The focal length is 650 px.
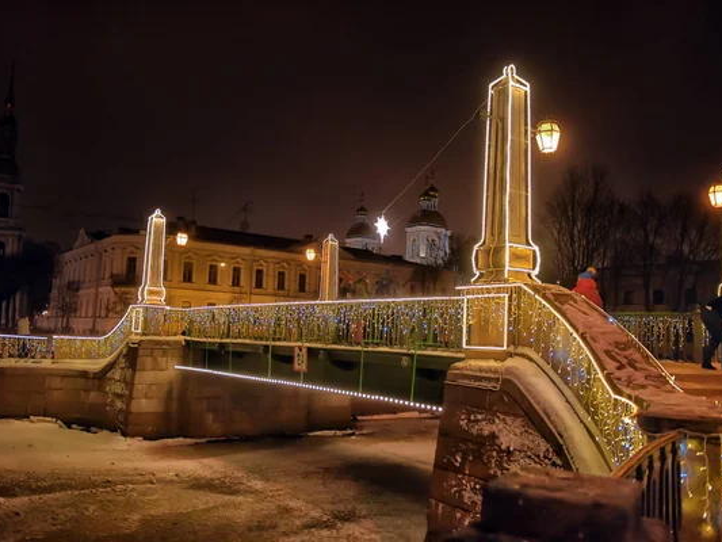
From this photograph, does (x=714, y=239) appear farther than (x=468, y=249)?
No

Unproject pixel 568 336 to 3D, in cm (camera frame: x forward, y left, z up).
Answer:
(791, -251, -80)

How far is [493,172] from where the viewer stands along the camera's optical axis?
9522 millimetres

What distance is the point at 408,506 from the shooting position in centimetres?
1534

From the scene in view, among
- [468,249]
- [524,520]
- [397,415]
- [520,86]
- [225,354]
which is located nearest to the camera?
[524,520]

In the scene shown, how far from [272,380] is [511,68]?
965 centimetres

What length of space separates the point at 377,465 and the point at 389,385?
334 inches

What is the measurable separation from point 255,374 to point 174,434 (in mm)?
6095

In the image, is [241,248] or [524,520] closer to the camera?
[524,520]

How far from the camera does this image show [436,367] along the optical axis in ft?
35.8

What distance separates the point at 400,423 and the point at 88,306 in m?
36.7

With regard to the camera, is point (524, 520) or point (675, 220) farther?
point (675, 220)

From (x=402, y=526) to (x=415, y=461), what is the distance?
7153mm

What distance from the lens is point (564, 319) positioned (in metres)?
7.88

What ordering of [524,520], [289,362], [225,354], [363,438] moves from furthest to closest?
[363,438] → [225,354] → [289,362] → [524,520]

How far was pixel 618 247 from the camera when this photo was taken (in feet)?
112

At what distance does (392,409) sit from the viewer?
3104 cm

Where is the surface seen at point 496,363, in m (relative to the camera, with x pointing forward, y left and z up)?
(8.78, -1.82, -1.25)

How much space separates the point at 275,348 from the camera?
629 inches

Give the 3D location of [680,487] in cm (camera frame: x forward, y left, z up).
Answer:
(485, -238, -161)

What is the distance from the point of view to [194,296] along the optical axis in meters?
51.5

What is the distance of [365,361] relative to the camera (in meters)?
12.6

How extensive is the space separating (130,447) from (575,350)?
15.9 metres
